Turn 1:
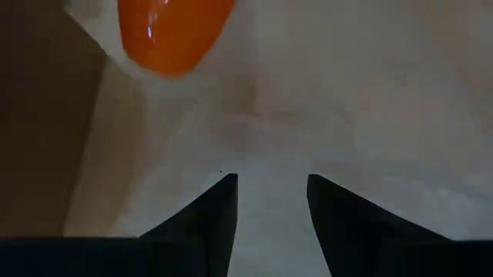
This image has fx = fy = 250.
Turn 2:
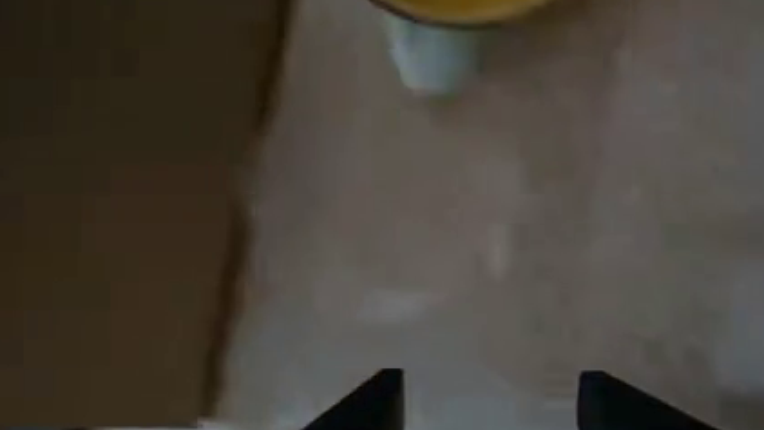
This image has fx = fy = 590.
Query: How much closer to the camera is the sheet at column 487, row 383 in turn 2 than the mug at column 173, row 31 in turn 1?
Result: 4.9 cm.
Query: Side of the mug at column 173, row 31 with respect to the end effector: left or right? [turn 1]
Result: Left.
